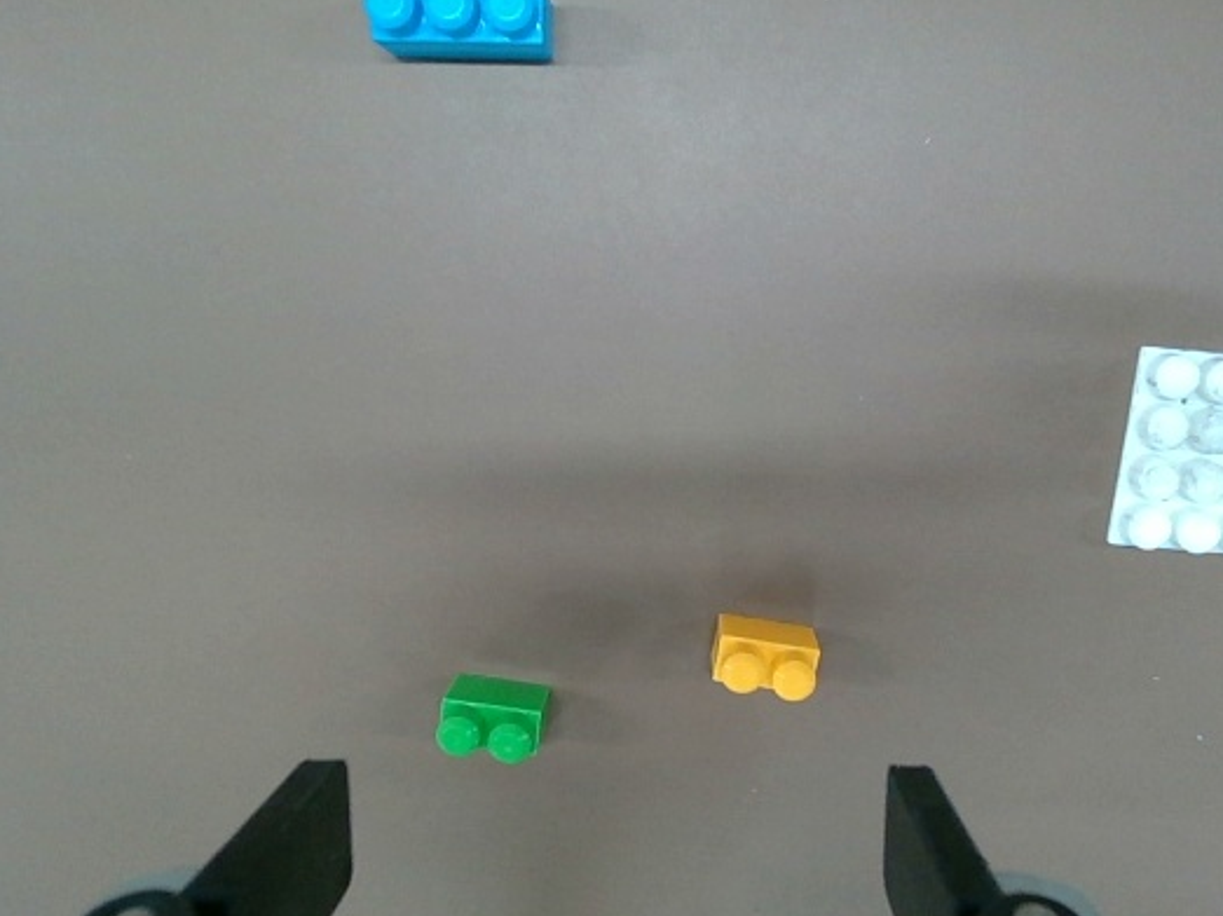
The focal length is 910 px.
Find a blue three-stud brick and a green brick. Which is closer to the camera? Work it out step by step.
Blue three-stud brick: pixel (425, 19), depth ≈ 48.8 cm
Green brick: pixel (493, 713), depth ≈ 56.3 cm
Comparison: 48.8 < 56.3
Closer to the camera: blue three-stud brick
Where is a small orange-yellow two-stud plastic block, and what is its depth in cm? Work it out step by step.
Position in the image: (757, 652)
Endpoints: (713, 650), (817, 665)
Span in pixels = √((817 − 713)² + (665 − 650)²) = 105 px
Real span ≈ 6.5 cm
Depth = focal length × real span / span in pixels = 910 × 6.5 / 105 = 56.3 cm
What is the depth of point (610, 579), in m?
0.586
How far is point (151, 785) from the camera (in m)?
0.614
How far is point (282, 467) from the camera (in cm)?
57.3
